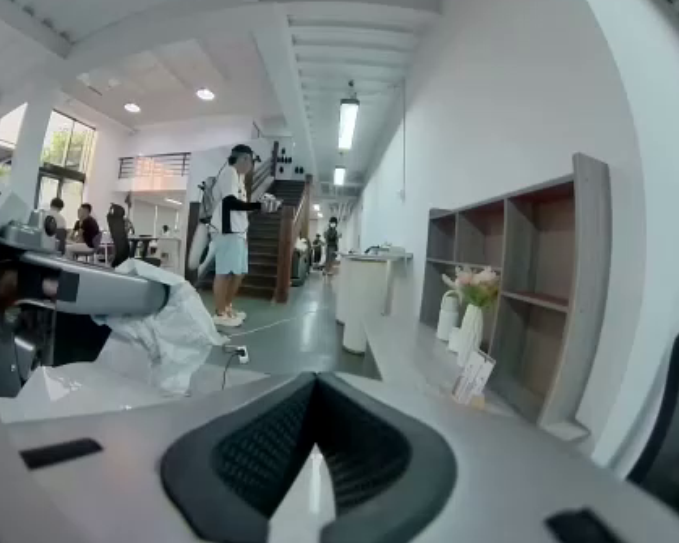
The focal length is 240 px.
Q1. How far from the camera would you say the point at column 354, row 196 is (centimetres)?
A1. Maybe 423.5 centimetres.

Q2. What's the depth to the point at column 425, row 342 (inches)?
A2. Looks like 38.9 inches.

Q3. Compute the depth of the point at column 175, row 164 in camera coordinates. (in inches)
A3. I'd estimate 153.6 inches.

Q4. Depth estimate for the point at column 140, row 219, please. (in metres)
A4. Somewhere near 3.828 metres.

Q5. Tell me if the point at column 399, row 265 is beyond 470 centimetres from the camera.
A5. No

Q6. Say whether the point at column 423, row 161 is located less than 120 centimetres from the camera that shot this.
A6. No

